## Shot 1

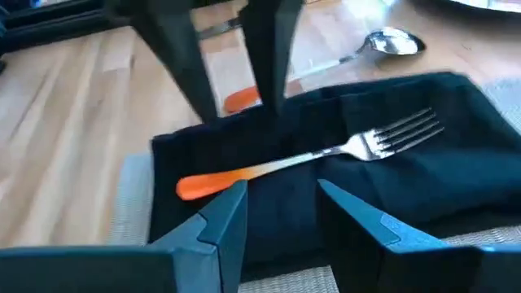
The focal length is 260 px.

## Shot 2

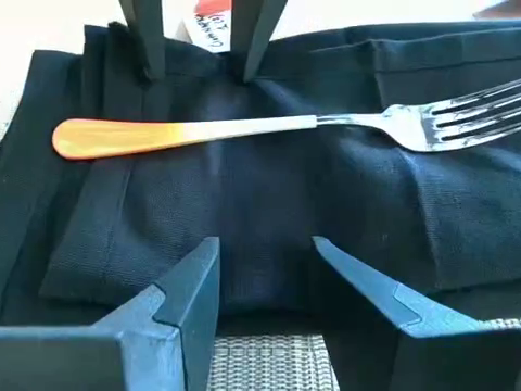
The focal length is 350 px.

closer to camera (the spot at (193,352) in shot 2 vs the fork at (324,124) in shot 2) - the spot at (193,352) in shot 2
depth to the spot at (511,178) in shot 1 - 15.0 cm
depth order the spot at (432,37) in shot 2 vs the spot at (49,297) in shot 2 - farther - the spot at (432,37) in shot 2
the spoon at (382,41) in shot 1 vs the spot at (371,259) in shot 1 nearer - the spot at (371,259) in shot 1
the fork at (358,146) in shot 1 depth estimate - 18.0 cm
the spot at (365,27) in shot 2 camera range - 15.5 cm
